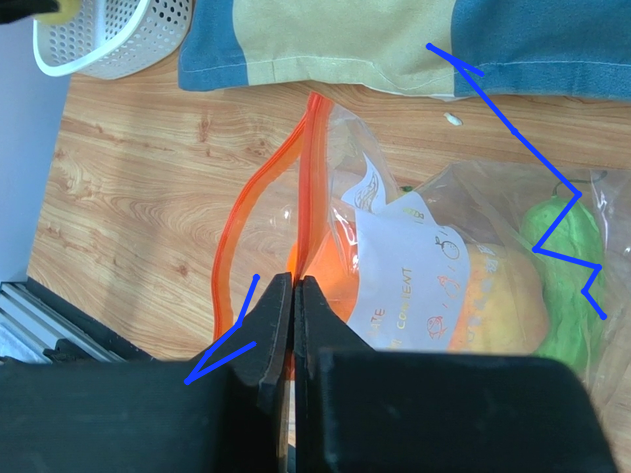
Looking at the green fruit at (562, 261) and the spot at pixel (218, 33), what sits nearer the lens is the green fruit at (562, 261).
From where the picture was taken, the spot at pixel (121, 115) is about 23 in away.
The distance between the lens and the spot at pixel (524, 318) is 12 in.
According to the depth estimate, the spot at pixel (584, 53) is 10 in from the camera.
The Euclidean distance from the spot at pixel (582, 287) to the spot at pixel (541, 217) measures 2 in.
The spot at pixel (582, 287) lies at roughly 12 in from the camera.
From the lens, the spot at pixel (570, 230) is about 12 in away.
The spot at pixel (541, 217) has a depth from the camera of 12 in.
